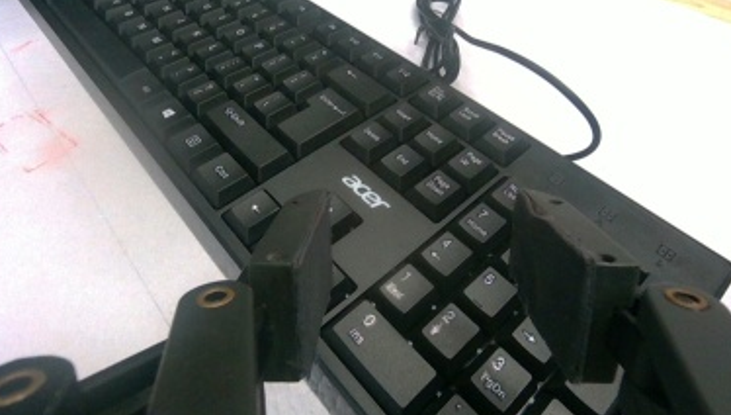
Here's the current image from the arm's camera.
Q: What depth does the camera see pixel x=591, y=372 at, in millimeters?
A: Around 74 mm
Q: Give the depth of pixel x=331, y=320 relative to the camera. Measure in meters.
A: Around 0.136 m
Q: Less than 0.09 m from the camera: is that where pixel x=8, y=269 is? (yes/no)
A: No
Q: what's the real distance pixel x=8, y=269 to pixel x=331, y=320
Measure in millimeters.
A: Around 128 mm
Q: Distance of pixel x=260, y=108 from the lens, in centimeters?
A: Around 19.1 cm
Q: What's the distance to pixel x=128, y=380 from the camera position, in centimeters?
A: Around 6.3 cm
